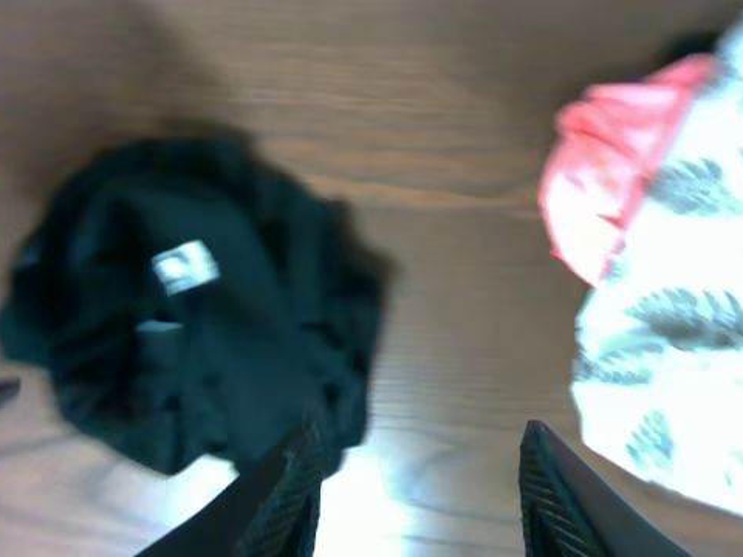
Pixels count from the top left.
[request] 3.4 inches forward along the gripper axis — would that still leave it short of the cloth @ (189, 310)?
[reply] Yes.
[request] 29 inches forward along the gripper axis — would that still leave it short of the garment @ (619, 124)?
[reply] No.
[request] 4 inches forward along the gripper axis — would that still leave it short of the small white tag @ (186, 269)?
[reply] Yes.
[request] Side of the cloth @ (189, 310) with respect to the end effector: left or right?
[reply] left
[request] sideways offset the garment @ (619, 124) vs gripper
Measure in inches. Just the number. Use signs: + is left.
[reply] -5.4
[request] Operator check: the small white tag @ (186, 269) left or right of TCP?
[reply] left
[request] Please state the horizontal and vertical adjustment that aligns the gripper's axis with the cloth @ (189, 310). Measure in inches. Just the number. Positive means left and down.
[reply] 6.0, 3.3
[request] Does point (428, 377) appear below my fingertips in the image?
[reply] No.
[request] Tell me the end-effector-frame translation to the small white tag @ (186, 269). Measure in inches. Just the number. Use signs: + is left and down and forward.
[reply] 6.2, 2.5, 9.2
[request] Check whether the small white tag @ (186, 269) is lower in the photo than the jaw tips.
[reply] No.
